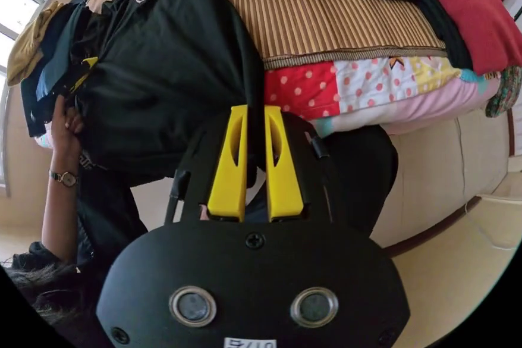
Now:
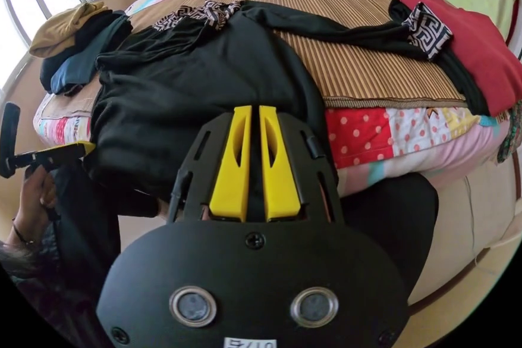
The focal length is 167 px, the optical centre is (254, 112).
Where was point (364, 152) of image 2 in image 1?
[308, 110]
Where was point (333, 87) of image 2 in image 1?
[274, 45]
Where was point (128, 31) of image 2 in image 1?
[88, 17]
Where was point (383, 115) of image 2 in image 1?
[330, 70]
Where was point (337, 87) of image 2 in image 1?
[279, 44]
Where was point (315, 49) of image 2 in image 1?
[260, 1]
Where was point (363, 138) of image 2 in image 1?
[306, 95]
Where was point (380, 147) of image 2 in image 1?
[325, 103]
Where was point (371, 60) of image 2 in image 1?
[325, 4]
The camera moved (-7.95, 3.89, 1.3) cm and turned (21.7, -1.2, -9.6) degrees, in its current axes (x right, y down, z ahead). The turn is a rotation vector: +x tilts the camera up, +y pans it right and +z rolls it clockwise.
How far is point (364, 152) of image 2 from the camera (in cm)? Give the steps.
Match in image 1: (308, 110)
Lens distortion: too large to triangulate
Estimated depth ≈ 20.0 cm
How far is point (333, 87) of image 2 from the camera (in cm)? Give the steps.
Match in image 1: (274, 45)
Lens distortion: too large to triangulate
Estimated depth ≈ 24.6 cm
